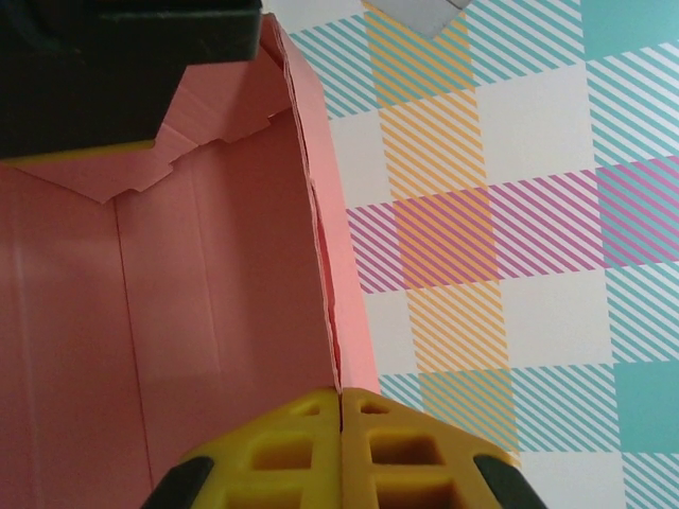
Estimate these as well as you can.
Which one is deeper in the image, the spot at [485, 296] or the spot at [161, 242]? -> spot at [485, 296]
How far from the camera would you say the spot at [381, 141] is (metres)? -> 0.387
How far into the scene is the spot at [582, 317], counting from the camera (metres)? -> 0.365
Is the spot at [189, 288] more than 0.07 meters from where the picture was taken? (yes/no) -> Yes.
